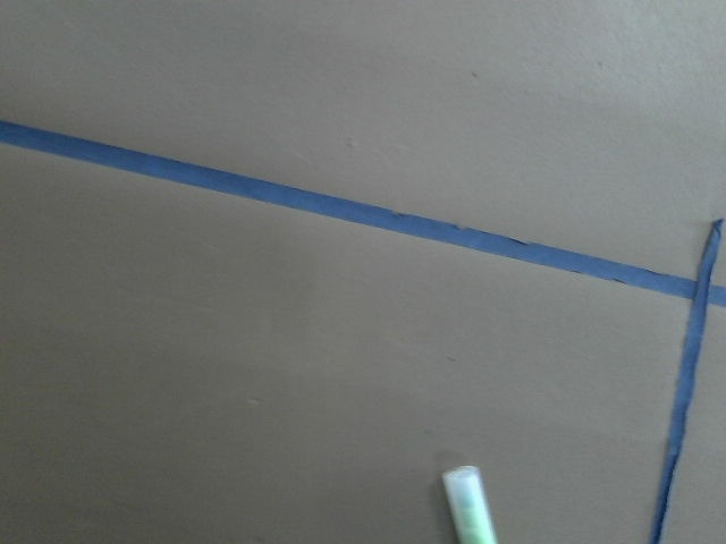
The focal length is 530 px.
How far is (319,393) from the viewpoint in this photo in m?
0.249

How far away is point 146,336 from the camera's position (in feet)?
0.789

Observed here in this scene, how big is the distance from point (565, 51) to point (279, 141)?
0.153m

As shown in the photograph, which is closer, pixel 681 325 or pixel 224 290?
pixel 224 290

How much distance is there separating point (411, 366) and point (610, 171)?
0.143m

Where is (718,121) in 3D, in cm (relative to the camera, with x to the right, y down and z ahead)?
(18.9, -8.2, 27.9)

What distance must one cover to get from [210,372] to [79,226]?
3.49 inches

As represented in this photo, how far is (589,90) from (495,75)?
0.165 feet

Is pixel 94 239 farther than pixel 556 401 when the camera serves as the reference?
No

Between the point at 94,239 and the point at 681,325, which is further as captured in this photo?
the point at 681,325

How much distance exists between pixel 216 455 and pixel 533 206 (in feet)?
0.636

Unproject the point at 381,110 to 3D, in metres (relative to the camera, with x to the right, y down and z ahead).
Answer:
(0.009, -0.080, 0.257)

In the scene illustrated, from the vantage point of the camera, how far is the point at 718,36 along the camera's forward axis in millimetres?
281

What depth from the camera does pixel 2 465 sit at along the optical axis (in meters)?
0.231

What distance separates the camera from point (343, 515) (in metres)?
0.248

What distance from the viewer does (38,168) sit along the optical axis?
0.237 metres

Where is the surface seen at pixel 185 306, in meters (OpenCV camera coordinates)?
(-0.082, 0.015, 0.243)

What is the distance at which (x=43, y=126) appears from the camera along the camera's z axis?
238 millimetres

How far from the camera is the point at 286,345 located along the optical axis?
0.813 feet

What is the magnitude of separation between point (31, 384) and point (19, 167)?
0.321ft

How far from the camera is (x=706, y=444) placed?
0.272 meters
